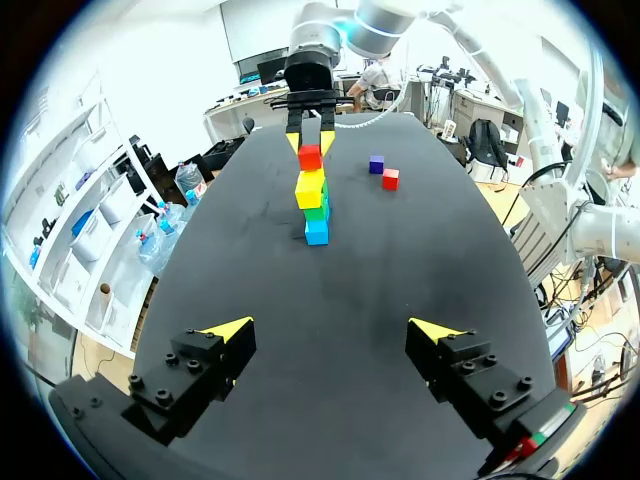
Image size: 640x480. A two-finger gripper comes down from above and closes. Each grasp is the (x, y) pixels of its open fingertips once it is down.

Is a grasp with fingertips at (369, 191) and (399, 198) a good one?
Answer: No

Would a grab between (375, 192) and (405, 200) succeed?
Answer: No

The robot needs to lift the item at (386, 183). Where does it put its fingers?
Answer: [[378, 181], [402, 185]]

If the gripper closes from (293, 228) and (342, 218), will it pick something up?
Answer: No

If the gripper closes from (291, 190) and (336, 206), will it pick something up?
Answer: Yes

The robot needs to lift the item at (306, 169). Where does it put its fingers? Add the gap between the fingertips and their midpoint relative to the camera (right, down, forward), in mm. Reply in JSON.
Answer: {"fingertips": [[286, 202], [340, 190]], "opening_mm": 84, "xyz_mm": [-25, -73, 314]}

